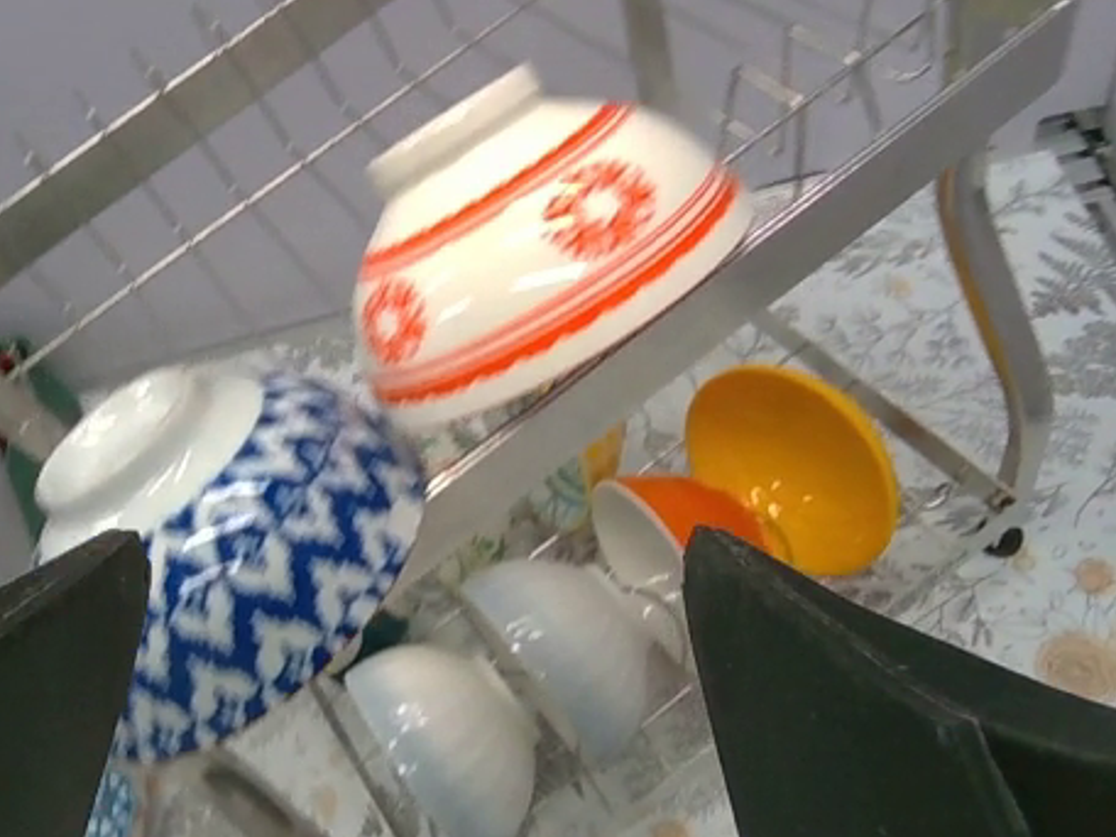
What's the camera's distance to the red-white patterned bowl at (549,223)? The red-white patterned bowl at (549,223) has a depth from the camera of 21.1cm.
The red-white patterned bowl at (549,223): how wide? The red-white patterned bowl at (549,223) measures 9.3cm across.
